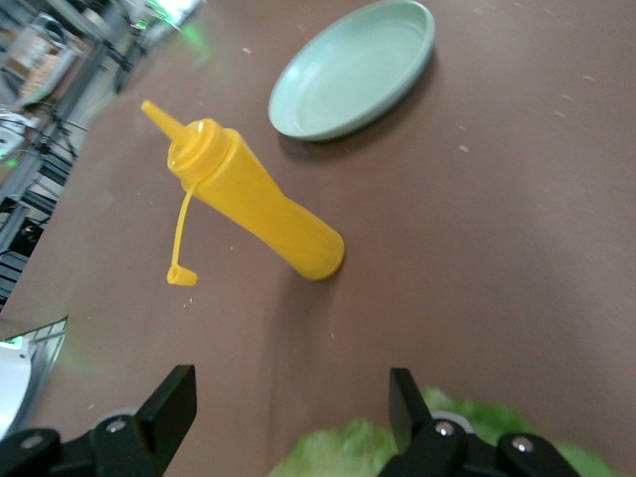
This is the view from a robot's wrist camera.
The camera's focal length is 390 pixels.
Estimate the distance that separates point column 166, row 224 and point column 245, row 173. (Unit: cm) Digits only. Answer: 32.3
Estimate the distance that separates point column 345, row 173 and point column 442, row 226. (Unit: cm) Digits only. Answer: 12.0
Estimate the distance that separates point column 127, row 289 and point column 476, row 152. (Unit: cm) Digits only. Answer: 42.4
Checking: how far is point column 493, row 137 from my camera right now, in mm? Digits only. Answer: 295
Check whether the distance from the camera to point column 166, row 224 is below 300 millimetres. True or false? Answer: False
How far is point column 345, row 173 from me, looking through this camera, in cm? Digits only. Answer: 36.5
